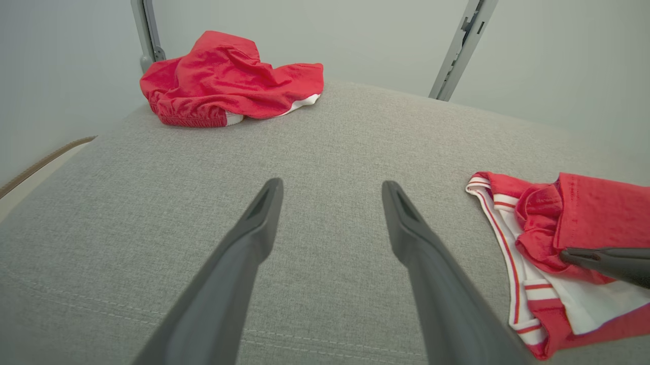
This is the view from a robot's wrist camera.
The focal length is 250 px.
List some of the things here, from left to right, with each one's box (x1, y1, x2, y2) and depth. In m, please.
- red cloth: [140, 31, 323, 127], 0.342 m
- red and white garment: [466, 172, 650, 359], 0.192 m

